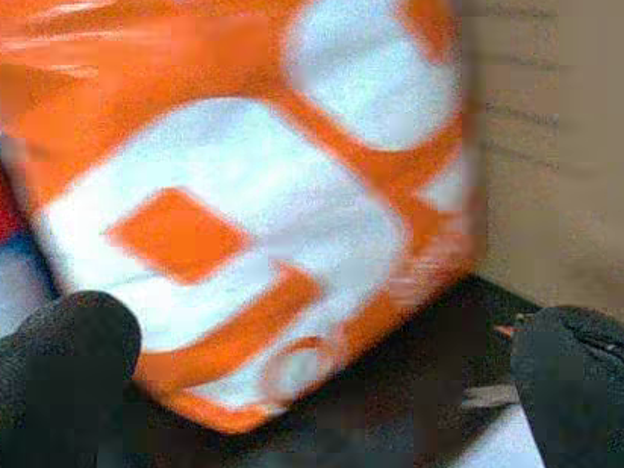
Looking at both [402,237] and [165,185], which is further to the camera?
[402,237]

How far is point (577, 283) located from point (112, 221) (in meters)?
0.312

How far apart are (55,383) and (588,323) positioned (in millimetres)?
72

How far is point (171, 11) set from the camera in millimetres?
302

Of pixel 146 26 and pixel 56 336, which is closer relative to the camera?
pixel 56 336

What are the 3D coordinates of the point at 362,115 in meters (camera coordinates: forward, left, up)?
(0.366, -0.029, 0.068)

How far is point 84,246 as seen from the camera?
345 mm

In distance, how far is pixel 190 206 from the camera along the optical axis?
1.106ft

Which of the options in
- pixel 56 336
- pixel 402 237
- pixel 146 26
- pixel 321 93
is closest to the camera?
pixel 56 336

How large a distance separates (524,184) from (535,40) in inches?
3.83

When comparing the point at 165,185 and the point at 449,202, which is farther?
the point at 449,202

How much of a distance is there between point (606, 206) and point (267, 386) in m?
0.240

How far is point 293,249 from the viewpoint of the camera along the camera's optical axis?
1.213 feet

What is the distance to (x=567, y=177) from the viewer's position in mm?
409

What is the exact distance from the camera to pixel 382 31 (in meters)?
0.353

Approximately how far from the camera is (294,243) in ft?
1.211

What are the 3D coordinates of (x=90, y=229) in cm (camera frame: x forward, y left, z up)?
(33.8, 12.4, 0.2)

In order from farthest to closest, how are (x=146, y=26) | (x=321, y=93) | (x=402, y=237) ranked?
(x=402, y=237) > (x=321, y=93) > (x=146, y=26)

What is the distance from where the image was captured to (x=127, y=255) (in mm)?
342

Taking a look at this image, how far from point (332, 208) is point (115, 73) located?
144 millimetres

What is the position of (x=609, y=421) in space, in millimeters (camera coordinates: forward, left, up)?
(75, -36, -23)

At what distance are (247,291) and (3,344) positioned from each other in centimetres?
29.2

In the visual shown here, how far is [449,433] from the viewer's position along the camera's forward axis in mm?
379
